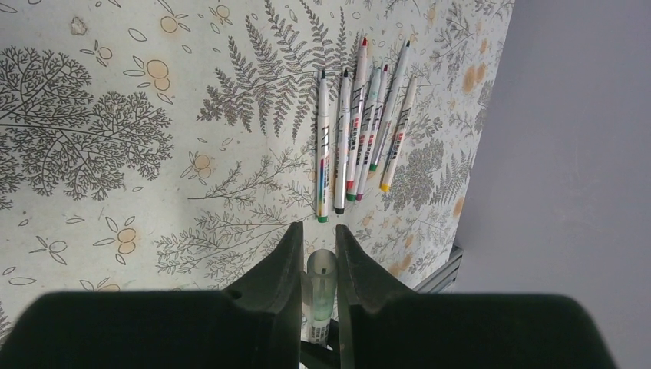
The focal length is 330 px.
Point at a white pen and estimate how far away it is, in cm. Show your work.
Position in the image: (405, 111)
Edge pixels: (385, 190), (415, 76)
Apparent size = √((415 − 385)² + (190 − 76)²) = 118 px
Real size ≈ 13.0 cm
Distance = focal length × real size ÷ apparent size = 330 × 13.0 ÷ 118 = 36.4 cm
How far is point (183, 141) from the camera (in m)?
0.199
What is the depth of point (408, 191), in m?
0.442
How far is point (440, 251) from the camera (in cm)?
61.3
